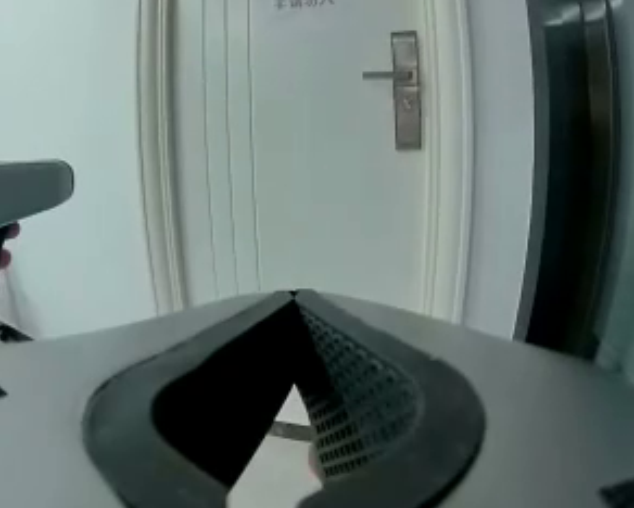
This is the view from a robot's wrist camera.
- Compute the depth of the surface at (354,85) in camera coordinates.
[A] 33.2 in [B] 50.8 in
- [A]
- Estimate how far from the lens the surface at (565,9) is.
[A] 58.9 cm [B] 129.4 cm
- [A]
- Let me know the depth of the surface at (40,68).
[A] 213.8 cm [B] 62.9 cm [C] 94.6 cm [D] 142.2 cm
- [C]
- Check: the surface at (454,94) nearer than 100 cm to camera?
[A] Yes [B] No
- [A]
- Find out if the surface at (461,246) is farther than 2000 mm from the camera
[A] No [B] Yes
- [A]
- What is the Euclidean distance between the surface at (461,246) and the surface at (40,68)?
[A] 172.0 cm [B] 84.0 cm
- [A]
